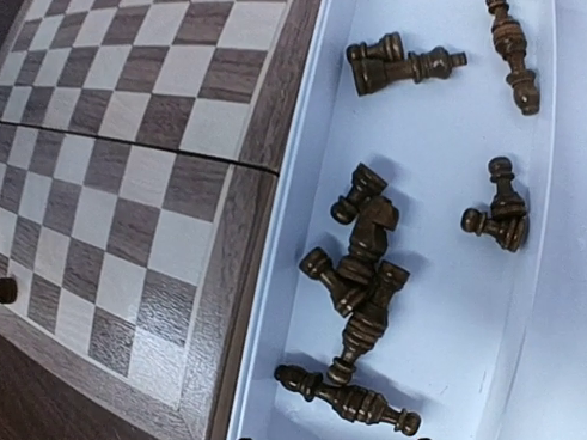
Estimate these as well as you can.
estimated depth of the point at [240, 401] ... 15 cm
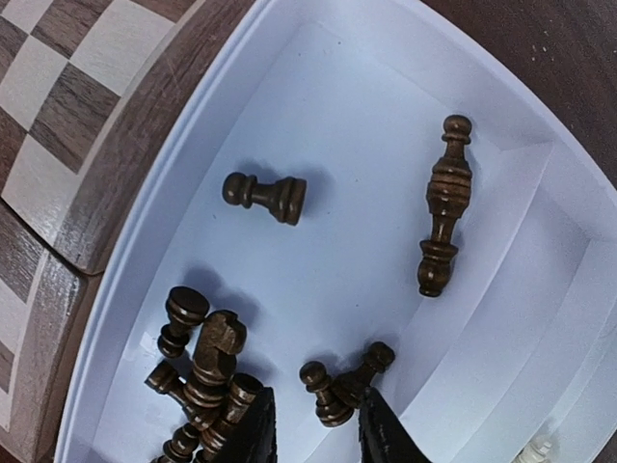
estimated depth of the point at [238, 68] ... 8 cm
